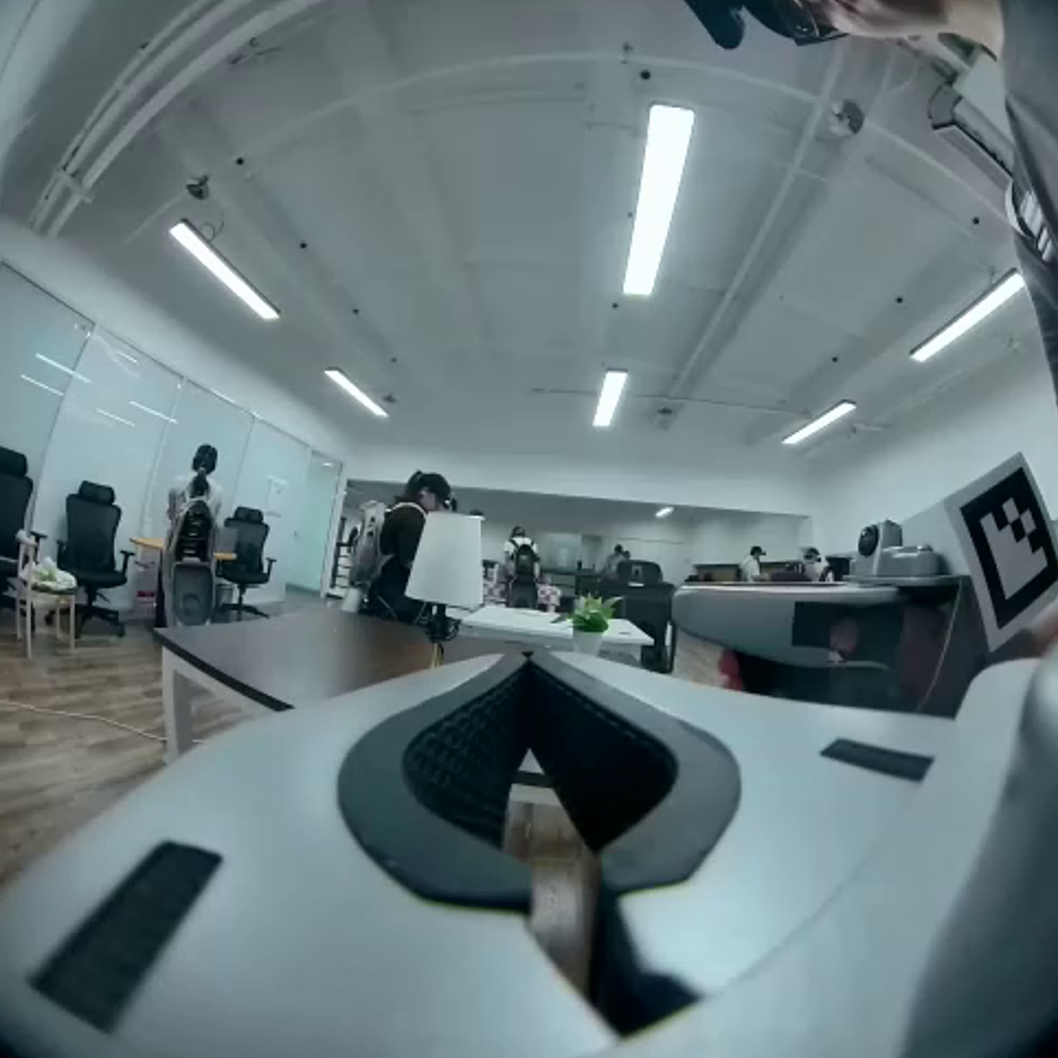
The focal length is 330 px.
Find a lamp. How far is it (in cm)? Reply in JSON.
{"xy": [448, 571], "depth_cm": 61.9}
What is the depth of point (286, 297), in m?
2.996
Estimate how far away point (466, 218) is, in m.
2.270
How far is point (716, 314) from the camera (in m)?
2.604
